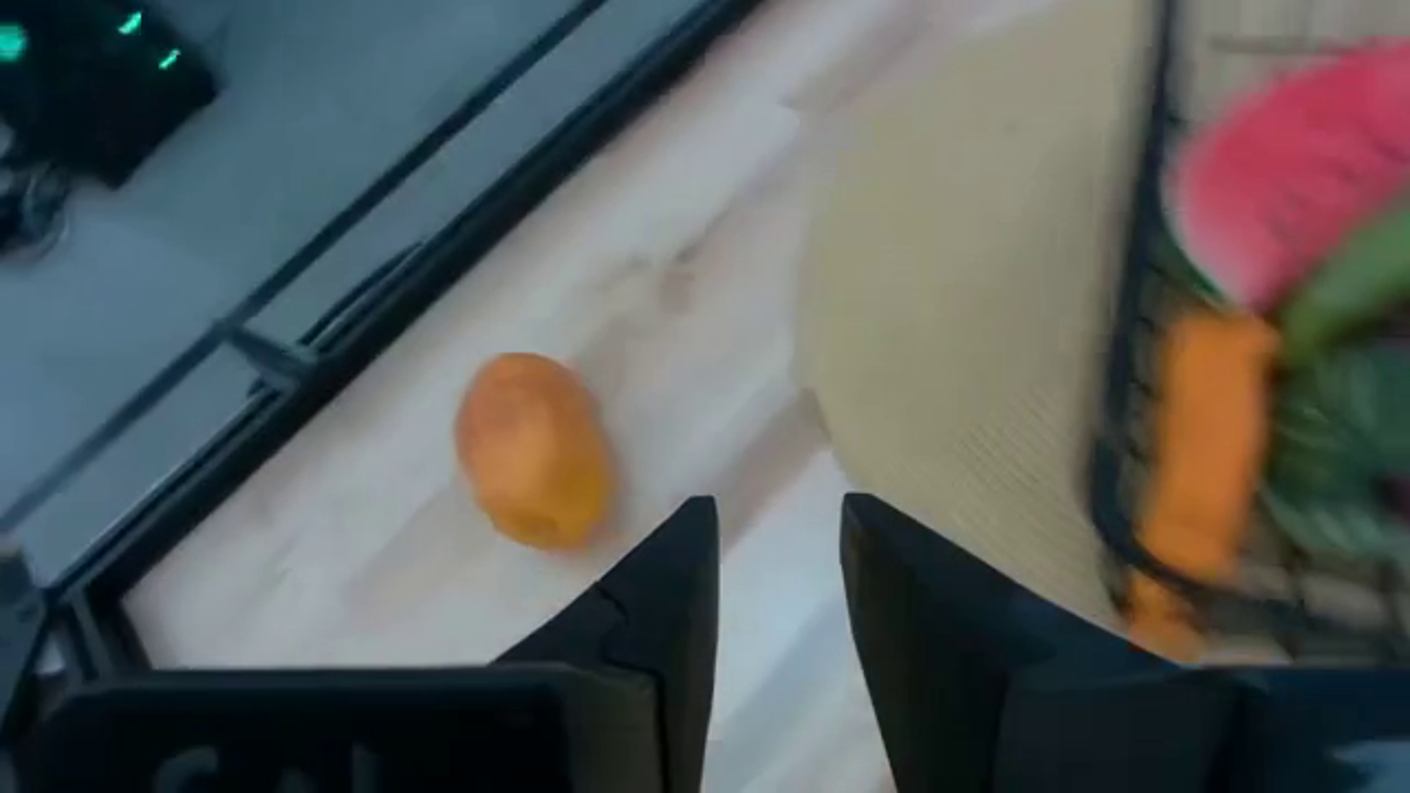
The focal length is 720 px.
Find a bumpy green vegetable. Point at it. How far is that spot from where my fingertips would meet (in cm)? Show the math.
Where the fingertips would meet: at (777, 528), depth ≈ 11.0 cm
Bumpy green vegetable: at (1353, 289), depth ≈ 24.0 cm
Ahead = object depth − fingertip depth = 24.0 − 11.0 = 13.0 cm
Right of the fingertips ≈ 20.8 cm
Down from the fingertips ≈ -5.8 cm
Total distance = √(ahead² + right² + down²) = √(13.0² + 20.8² + (-5.8)²) = 25.2 cm
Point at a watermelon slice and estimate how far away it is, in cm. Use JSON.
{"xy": [1294, 166], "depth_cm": 25.4}
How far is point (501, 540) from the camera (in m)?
0.33
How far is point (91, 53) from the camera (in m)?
1.99
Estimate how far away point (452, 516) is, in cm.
33.9
